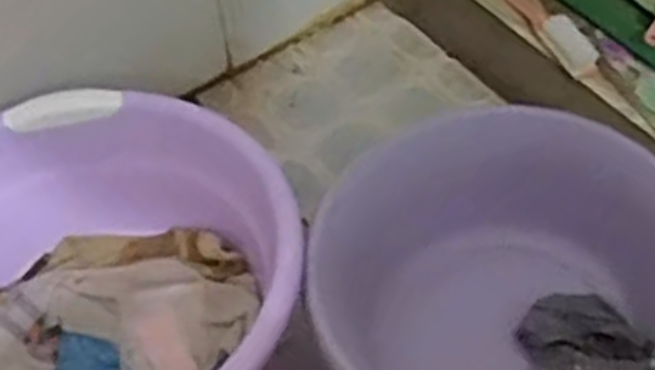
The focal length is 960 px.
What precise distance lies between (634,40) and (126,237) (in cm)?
62.4

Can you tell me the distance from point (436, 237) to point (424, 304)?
8.7 cm

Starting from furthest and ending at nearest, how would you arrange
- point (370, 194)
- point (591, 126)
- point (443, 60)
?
point (443, 60)
point (370, 194)
point (591, 126)

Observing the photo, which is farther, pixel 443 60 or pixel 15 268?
pixel 443 60

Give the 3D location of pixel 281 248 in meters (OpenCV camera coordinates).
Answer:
(-0.039, 0.054, 0.825)

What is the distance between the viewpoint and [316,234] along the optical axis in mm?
1050

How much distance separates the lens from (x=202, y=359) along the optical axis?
90.0 centimetres

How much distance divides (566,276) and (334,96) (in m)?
0.358

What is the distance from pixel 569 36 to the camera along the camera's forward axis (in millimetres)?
1137

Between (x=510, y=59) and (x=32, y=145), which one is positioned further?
(x=510, y=59)

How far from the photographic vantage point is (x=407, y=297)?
106.3 centimetres

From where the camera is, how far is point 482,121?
922mm

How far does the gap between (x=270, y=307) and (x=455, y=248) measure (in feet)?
0.973

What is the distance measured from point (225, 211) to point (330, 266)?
0.147m

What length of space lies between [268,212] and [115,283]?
7.67 inches

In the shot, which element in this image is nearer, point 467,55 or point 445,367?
point 445,367

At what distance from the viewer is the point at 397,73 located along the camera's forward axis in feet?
3.895

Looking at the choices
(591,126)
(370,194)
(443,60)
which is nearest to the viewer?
(591,126)

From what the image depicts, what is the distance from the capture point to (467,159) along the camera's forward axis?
0.956m

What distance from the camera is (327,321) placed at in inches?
32.27

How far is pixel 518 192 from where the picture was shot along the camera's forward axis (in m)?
0.963

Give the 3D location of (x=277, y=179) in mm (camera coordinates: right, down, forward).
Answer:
(-45, -5, 870)

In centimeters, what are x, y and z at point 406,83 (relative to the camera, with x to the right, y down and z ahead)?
(9.7, -12.4, 117.6)
